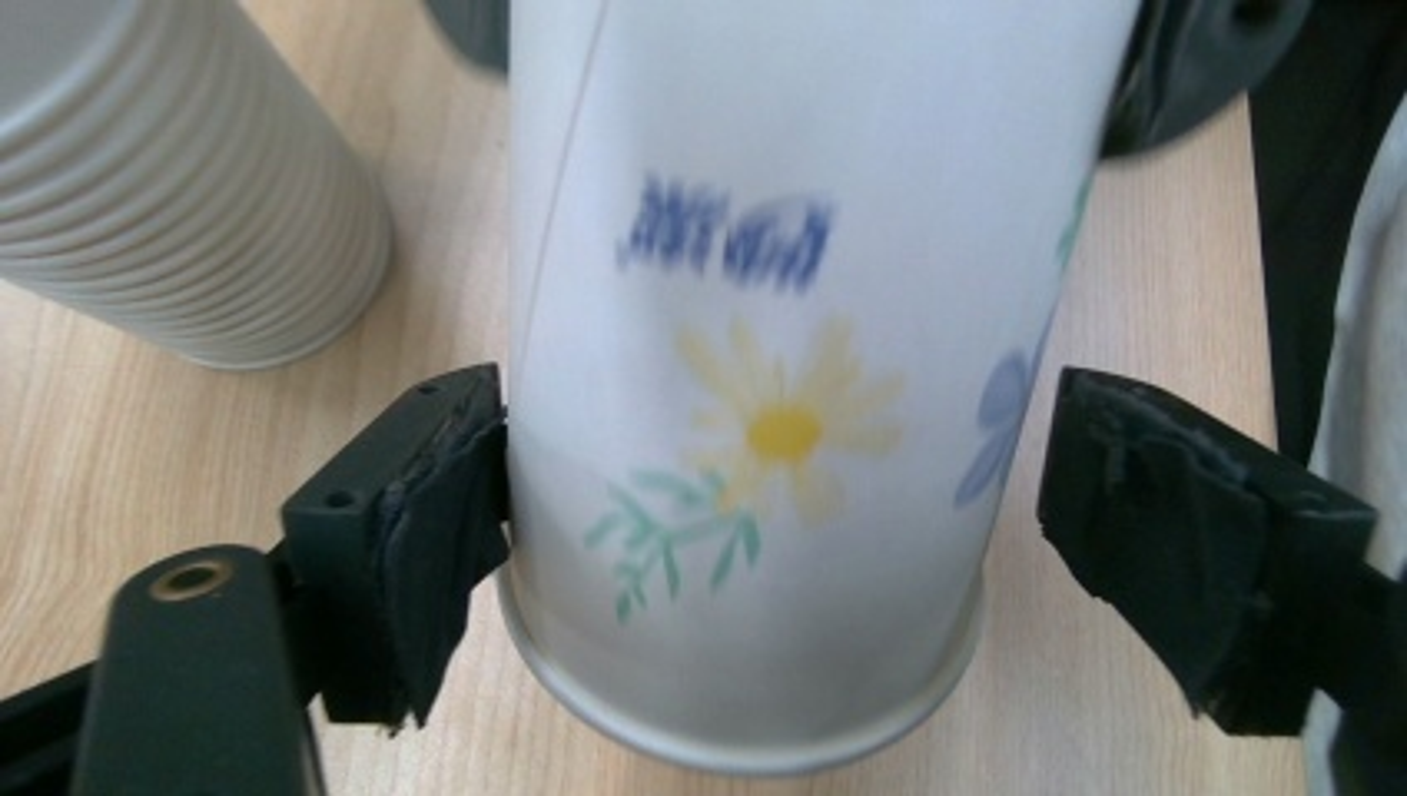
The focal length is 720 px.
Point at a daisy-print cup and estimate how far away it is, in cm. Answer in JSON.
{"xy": [804, 167], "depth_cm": 5.3}
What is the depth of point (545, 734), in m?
0.170
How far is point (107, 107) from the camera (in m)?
0.111
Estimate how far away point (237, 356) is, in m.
0.182
